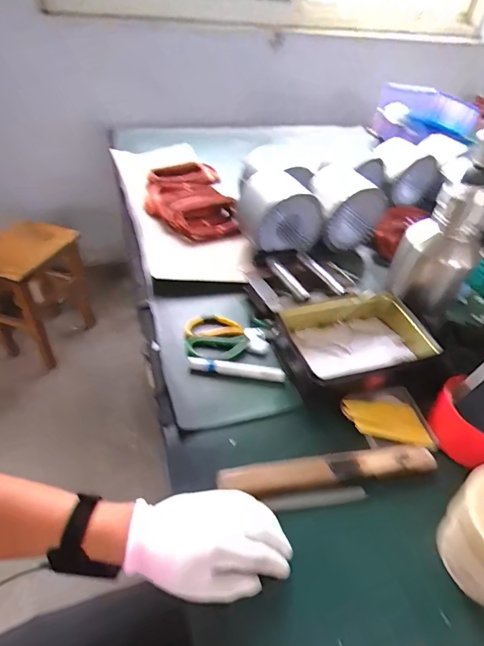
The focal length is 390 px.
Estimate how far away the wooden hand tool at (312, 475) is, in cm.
48.2
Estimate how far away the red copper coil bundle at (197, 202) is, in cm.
97.5
